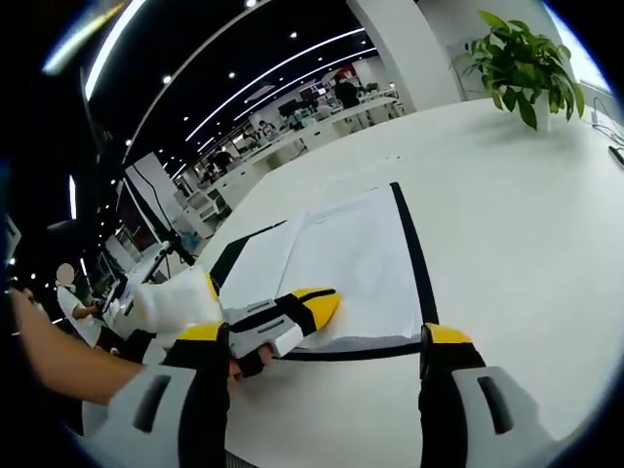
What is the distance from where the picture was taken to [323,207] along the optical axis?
417 mm

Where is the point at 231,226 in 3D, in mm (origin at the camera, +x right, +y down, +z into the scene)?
(-323, -46, 699)

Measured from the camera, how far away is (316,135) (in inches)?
84.78

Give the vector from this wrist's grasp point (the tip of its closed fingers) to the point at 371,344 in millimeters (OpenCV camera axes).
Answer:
(43, 34, 41)

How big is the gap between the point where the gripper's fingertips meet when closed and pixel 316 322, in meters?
0.063

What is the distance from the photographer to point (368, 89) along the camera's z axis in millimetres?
4051

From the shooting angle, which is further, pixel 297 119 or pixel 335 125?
pixel 297 119

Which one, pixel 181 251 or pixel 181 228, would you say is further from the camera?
pixel 181 228

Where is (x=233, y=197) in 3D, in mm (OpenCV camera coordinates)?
(-1246, -603, 2728)

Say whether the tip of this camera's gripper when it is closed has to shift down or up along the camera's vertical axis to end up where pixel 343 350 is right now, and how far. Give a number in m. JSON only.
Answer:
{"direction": "down", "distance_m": 0.047}

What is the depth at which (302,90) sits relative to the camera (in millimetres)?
4021

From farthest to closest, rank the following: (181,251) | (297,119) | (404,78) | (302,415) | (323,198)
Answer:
1. (297,119)
2. (404,78)
3. (181,251)
4. (323,198)
5. (302,415)

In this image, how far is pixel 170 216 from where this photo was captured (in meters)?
3.627

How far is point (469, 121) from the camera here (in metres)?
0.468

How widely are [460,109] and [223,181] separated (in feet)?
9.880

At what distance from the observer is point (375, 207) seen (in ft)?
1.076

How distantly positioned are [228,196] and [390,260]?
2.950m

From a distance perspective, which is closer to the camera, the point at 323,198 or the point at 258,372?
the point at 258,372

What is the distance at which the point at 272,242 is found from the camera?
421 millimetres

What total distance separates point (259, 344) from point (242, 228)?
51.6 centimetres

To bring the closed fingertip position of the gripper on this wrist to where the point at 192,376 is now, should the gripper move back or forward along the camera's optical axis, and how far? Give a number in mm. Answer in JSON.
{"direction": "back", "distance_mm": 50}

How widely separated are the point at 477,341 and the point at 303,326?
0.158 m

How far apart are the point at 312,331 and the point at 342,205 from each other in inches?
10.08

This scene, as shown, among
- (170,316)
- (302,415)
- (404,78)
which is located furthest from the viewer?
(404,78)

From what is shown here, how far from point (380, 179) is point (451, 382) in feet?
1.337

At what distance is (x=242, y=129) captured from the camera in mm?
5188

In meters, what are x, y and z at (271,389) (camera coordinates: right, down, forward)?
(-0.053, 0.164, 0.177)
